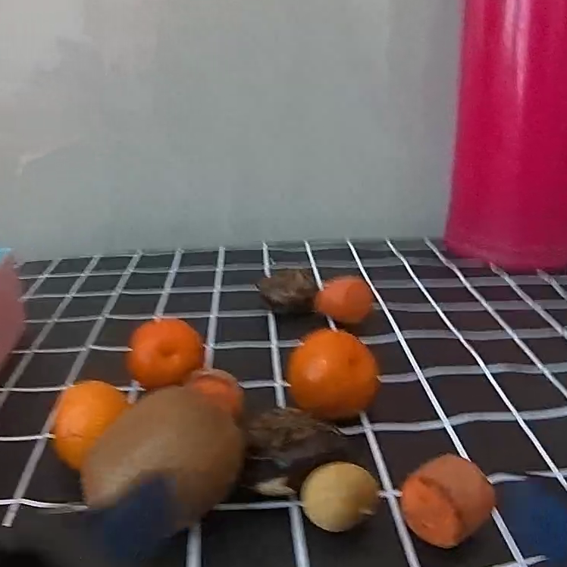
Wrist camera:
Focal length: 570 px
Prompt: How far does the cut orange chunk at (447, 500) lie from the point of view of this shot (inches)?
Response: About 7.4 inches

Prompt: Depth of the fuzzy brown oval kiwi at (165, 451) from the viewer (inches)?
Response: About 7.3 inches

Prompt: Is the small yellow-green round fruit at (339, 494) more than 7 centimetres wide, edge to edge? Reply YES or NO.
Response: NO

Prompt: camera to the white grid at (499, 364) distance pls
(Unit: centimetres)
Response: About 33.3 centimetres

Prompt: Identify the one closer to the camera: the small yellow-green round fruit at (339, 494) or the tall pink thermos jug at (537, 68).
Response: The small yellow-green round fruit

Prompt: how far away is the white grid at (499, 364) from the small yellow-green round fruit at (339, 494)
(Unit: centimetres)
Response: About 16.9 centimetres

